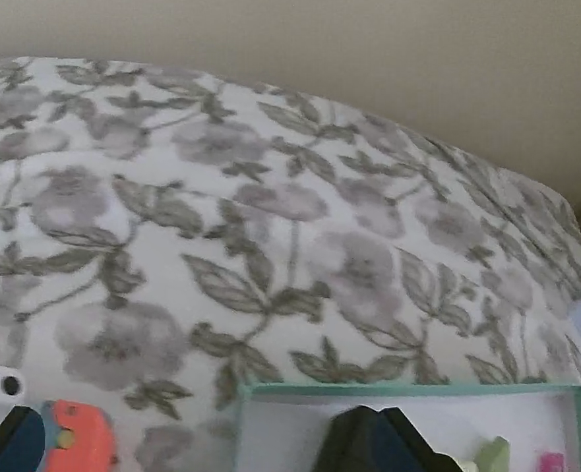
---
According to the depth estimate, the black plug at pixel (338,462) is 16.7 centimeters from the camera.
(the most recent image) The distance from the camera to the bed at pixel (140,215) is 25.5 centimeters.
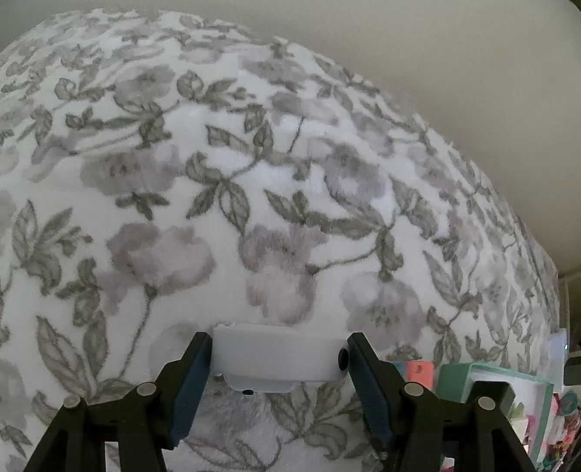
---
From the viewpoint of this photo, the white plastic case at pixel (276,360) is 9.0 centimeters away.
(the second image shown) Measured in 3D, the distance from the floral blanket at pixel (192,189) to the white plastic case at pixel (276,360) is 12.3 centimeters.
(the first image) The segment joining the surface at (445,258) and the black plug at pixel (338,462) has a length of 20.1 centimeters.
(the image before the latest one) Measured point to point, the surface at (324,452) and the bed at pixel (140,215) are 18.6 centimeters apart.
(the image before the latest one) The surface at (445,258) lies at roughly 31.6 centimeters from the camera.
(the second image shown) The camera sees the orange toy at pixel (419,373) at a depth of 13.4 centimeters.
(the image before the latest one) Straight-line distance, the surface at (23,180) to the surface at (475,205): 39.4 centimeters.
